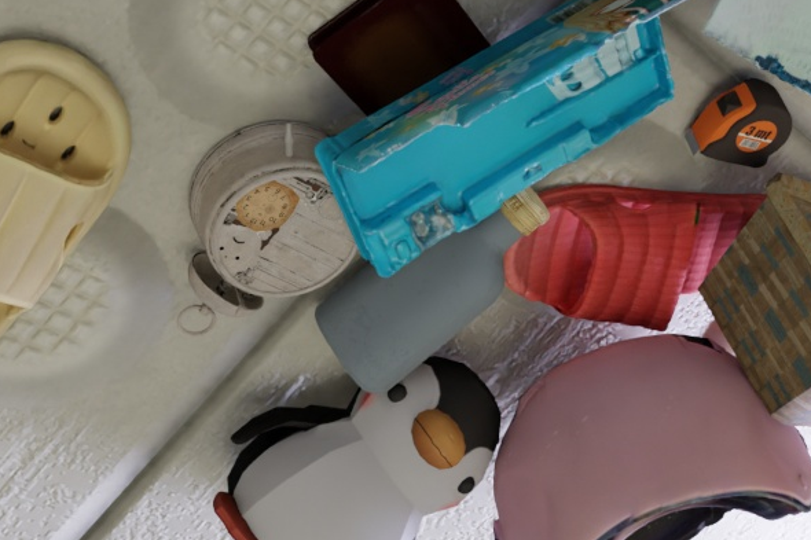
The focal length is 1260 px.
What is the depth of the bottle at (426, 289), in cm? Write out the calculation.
Opposite edges: (336, 358), (542, 201)
Actual span across the view ~ 16.7 cm
Apparent span = sqrt((542 - 336)**2 + (358 - 201)**2) = 259 px
Depth = focal length * actual span / apparent span = 1260 * 16.7 / 259 = 81.2 cm
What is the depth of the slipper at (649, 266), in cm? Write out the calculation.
Opposite edges: (506, 286), (762, 196)
Actual span across the view ~ 19.1 cm
Apparent span = sqrt((762 - 506)**2 + (286 - 196)**2) = 271 px
Depth = focal length * actual span / apparent span = 1260 * 19.1 / 271 = 88.8 cm
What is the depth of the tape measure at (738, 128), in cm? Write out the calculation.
Opposite edges: (767, 81), (699, 154)
Actual span across the view ~ 6.8 cm
Apparent span = sqrt((767 - 699)**2 + (154 - 81)**2) = 100 px
Depth = focal length * actual span / apparent span = 1260 * 6.8 / 100 = 85.7 cm
